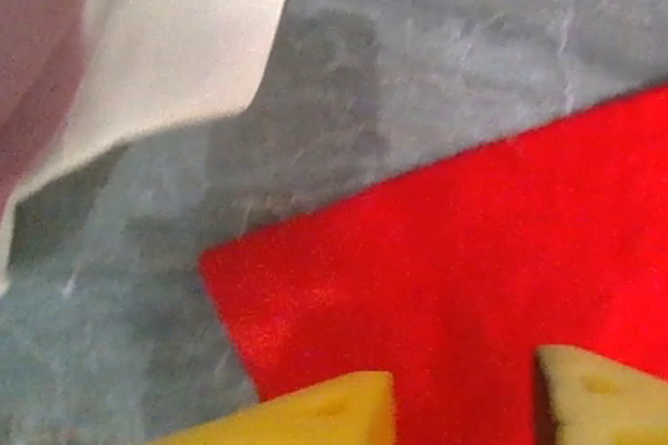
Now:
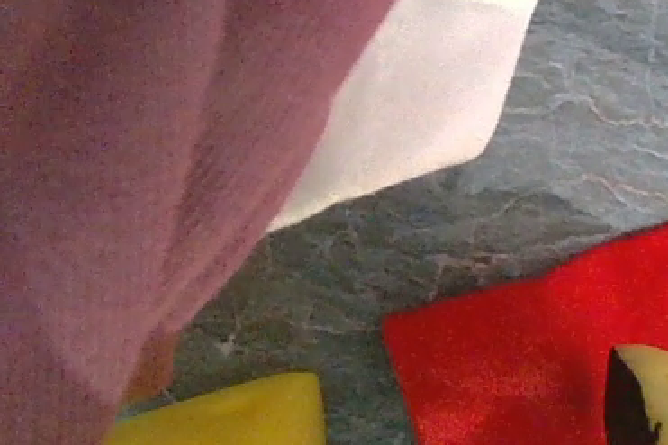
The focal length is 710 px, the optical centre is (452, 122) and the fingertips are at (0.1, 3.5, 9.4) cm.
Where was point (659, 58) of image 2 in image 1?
[417, 25]
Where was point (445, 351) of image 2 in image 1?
[255, 279]
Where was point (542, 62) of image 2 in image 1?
[315, 37]
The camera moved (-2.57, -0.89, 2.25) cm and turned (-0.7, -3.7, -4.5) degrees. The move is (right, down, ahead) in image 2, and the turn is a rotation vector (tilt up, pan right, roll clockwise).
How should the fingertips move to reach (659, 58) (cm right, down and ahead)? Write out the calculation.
In image 1: (417, 25)
Lens distortion: small
Corrected for the turn = (417, 25) rotated by (0.7, 3.7, 4.5) degrees = (471, 16)
Disparity in x = 471 - 659 = -188 px
Pixels from centre = 471 - 452 = 19 px
Depth = (focal length * move right - pixels from centre * move ahead) / disparity = (710 * (-2.57) - 19 * 2.25) / (-188) = (-1824.7 - 42.75) / (-188) = -1867.45 / (-188) = 9.9 cm
Right of the camera = (x - centre x) * depth / focal length = (659 - 452) * 9.9 / 710 = 2.9 cm
Down from the camera = (y - centre y) * depth / focal length = (58 - 122) * 9.9 / 710 = -0.9 cm
Offset = (right, down, depth) - fingertips = (2.9, -0.9, 9.9) - (0.1, 3.5, 9.4) = (2.8, -4.4, 0.5) cm
Between the fingers? no
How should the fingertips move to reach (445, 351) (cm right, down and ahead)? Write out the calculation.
In image 1: (255, 279)
Lens distortion: small
Corrected for the turn = (255, 279) rotated by (0.7, 3.7, 4.5) degrees = (293, 254)
Disparity in x = 293 - 445 = -152 px
Pixels from centre = 293 - 452 = -159 px
Depth = (focal length * move right - pixels from centre * move ahead) / disparity = (710 * (-2.57) - (-159) * 2.25) / (-152) = (-1824.7 - (-357.75)) / (-152) = -1466.95 / (-152) = 9.7 cm
Right of the camera = (x - centre x) * depth / focal length = (445 - 452) * 9.7 / 710 = -0.1 cm
Down from the camera = (y - centre y) * depth / focal length = (351 - 122) * 9.7 / 710 = 3.1 cm
Offset = (right, down, depth) - fingertips = (-0.1, 3.1, 9.7) - (0.1, 3.5, 9.4) = (-0.2, -0.4, 0.3) cm
Between the fingers? yes
